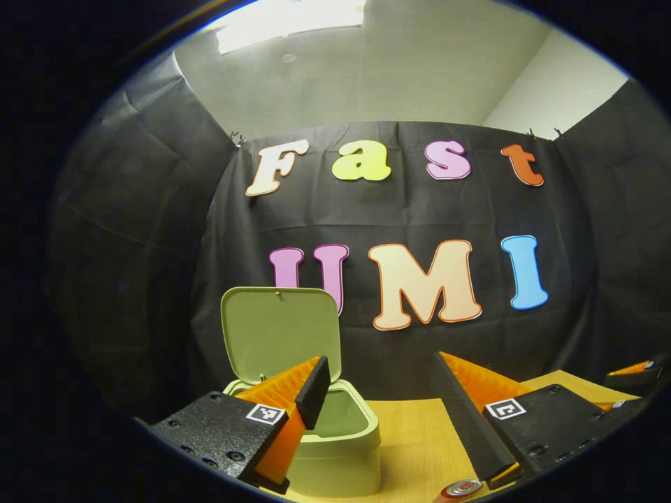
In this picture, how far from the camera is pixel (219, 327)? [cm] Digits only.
77
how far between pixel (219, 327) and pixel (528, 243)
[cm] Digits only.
119
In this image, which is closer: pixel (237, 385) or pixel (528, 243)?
pixel (237, 385)
